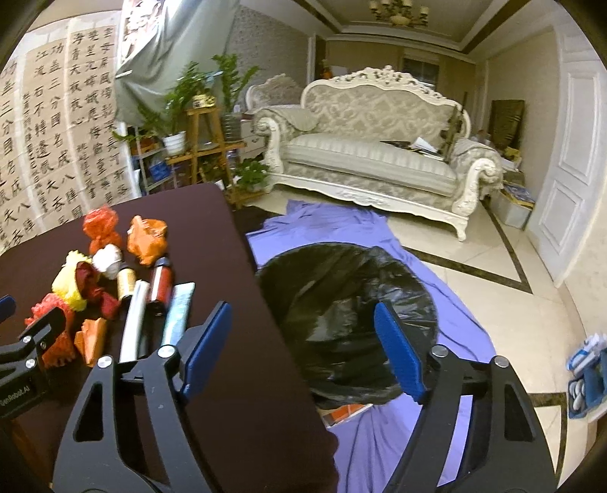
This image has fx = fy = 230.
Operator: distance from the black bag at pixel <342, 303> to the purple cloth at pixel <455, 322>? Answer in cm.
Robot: Looks like 79.7 cm.
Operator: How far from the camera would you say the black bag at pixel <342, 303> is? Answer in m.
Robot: About 0.446 m from the camera.
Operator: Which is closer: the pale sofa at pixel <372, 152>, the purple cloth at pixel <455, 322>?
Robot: The purple cloth is closer to the camera.
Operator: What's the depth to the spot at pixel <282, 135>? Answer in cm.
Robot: About 161.8 cm.
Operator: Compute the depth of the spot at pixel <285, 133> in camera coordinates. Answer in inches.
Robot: Its depth is about 63.7 in.
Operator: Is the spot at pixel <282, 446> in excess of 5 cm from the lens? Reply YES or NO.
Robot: YES
